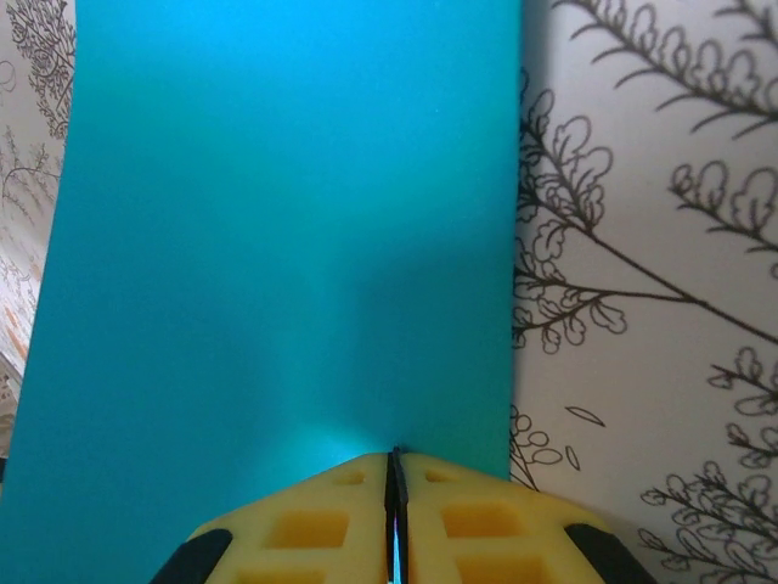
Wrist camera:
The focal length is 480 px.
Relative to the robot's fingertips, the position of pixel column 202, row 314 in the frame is higher.
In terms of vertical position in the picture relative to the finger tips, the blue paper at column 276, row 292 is further up.
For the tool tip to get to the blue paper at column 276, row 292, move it 2.3 centimetres left, 3.4 centimetres up and 1.1 centimetres forward.
